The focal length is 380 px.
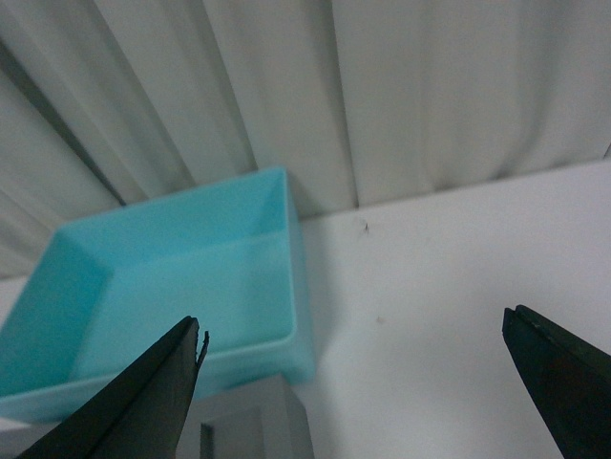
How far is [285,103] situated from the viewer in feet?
1.306

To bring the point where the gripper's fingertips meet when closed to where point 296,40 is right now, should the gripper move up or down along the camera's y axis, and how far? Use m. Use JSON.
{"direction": "up", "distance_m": 0.203}

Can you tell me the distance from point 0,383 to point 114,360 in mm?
107

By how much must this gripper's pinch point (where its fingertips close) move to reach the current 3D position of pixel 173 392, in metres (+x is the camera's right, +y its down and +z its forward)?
(-0.037, 0.013, -0.017)

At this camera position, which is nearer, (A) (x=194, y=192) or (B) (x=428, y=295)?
(B) (x=428, y=295)

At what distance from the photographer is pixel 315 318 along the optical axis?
0.424 m

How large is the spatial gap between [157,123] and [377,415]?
376mm

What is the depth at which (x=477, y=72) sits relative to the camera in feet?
1.268

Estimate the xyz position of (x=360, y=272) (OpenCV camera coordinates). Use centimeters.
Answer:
(6.4, 4.5, 45.2)

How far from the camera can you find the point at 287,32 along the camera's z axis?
0.347 metres

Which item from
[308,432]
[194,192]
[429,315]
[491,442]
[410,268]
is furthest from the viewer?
[194,192]

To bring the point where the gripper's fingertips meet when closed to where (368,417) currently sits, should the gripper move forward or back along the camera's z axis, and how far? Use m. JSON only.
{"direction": "forward", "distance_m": 0.241}

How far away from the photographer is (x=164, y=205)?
481 mm

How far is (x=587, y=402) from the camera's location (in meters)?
0.074

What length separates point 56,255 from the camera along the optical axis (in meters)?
0.478

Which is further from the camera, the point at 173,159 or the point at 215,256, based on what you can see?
the point at 215,256

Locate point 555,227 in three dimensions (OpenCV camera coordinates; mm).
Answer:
(284, -8, 430)

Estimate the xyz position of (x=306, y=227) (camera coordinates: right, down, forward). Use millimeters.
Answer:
(1, -10, 524)

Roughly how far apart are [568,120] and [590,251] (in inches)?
5.99

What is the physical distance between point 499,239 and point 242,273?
0.313 meters

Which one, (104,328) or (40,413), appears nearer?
(40,413)

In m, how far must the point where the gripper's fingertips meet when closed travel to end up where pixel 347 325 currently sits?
0.320

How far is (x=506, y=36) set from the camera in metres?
0.363

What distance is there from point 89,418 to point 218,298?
415 millimetres

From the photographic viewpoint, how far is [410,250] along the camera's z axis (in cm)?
45.6

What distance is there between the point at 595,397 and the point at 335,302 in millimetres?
364

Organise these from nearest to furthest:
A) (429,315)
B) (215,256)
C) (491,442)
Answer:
(491,442) → (429,315) → (215,256)
